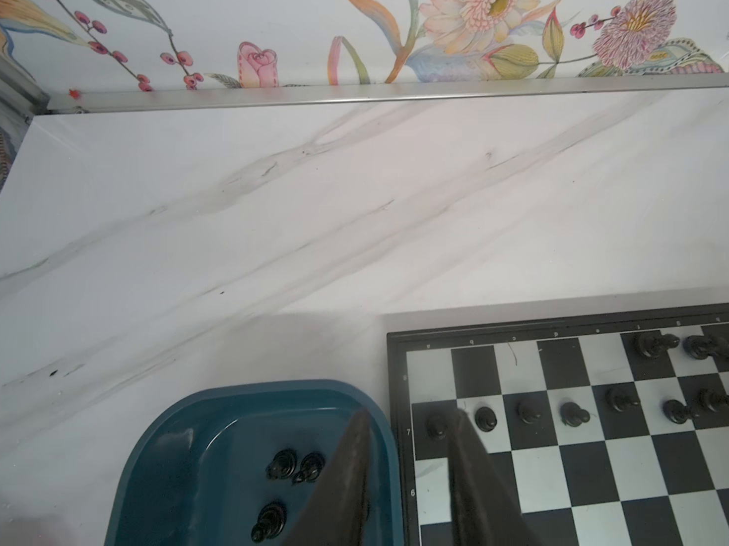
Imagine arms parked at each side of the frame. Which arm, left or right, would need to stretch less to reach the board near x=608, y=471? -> Right
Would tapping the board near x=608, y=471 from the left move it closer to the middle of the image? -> No
